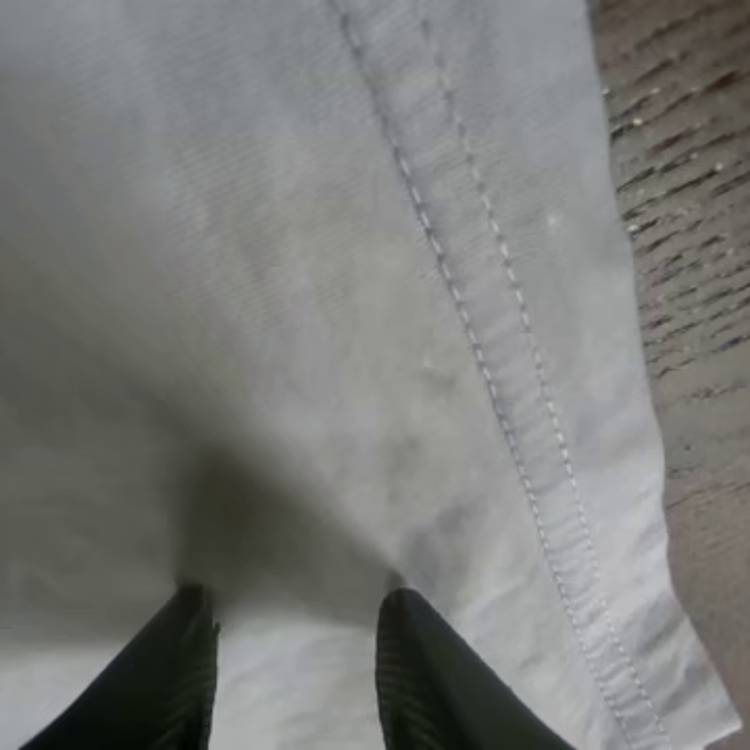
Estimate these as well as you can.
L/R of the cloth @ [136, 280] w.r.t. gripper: Left.
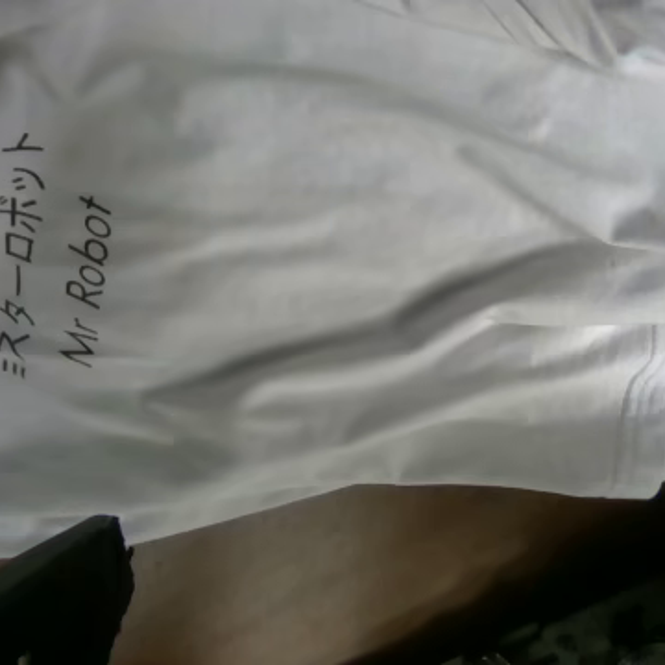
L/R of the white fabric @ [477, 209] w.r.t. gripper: Right.
